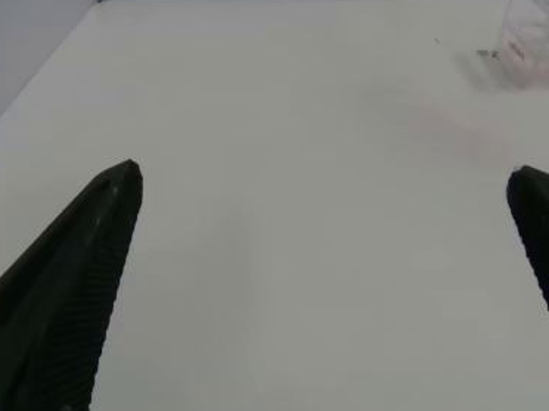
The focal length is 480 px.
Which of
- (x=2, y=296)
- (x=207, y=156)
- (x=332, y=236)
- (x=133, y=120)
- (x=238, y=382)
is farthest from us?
(x=133, y=120)

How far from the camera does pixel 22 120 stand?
1.394 feet

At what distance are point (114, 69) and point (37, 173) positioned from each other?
0.520ft

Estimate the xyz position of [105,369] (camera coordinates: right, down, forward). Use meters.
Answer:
(-0.090, 0.087, 0.255)

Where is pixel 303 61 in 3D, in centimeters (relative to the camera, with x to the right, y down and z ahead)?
(2.9, -14.6, 47.9)

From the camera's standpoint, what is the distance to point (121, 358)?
0.848 feet

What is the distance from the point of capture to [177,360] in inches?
10.10

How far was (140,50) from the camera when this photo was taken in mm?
509

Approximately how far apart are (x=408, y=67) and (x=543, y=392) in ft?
1.058

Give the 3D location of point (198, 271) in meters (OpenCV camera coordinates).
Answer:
(-0.047, 0.041, 0.298)

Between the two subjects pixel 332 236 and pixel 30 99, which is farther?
pixel 30 99

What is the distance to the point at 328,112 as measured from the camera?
0.413 metres

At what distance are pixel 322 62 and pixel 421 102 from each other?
112 mm

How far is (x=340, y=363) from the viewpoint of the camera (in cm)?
25.1

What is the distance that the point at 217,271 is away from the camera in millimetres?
298

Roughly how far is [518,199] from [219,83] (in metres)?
0.384

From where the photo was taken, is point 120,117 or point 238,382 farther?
point 120,117

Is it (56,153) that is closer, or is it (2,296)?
(2,296)

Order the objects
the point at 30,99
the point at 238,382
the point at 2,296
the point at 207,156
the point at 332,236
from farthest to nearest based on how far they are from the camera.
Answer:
1. the point at 30,99
2. the point at 207,156
3. the point at 332,236
4. the point at 238,382
5. the point at 2,296

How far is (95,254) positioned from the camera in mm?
89

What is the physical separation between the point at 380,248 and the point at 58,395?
25.2 centimetres

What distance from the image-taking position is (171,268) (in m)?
0.300
